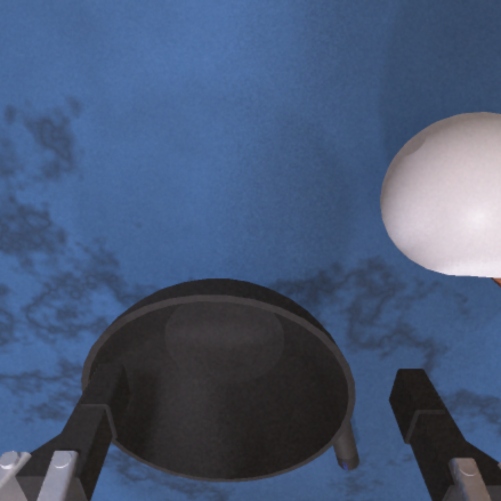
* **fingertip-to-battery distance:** 0.131 meters
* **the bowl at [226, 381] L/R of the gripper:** Left
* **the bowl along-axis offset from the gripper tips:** 0.056 meters
